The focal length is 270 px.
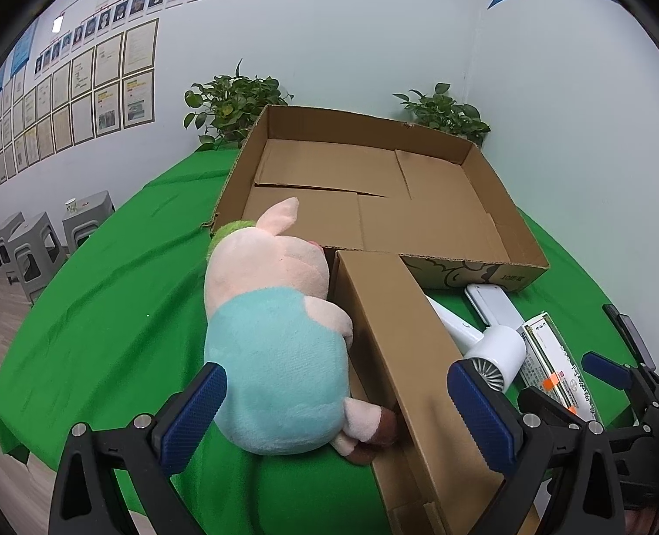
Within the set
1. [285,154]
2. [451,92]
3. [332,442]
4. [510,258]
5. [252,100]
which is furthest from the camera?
[451,92]

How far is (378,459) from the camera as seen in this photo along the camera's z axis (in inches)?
6.96

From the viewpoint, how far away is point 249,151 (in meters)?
0.43

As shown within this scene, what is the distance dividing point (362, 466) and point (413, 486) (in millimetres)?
47

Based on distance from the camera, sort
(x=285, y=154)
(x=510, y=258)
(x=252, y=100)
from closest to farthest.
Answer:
(x=510, y=258) < (x=285, y=154) < (x=252, y=100)

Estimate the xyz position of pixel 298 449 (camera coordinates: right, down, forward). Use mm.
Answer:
(-20, 115, 143)

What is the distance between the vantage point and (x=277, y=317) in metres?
0.16

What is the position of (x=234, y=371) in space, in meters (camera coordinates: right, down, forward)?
(-0.057, 0.062, 0.145)

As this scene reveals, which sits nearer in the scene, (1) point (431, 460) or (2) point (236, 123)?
(1) point (431, 460)

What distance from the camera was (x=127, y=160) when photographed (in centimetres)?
125.1

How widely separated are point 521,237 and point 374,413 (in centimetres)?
40.2

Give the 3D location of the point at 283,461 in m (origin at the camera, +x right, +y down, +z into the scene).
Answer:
(-0.038, 0.156, 0.174)

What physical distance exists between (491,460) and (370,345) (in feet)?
0.46

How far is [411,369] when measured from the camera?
0.17 meters

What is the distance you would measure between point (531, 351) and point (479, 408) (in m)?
0.21

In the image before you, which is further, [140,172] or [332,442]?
[140,172]

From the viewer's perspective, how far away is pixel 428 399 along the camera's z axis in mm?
150

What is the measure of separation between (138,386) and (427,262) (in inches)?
13.95

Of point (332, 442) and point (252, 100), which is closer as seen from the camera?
point (332, 442)

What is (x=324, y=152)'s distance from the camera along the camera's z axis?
54.4 cm

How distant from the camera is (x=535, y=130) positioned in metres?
0.72

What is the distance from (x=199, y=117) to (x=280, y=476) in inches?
53.57

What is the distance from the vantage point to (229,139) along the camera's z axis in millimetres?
1046
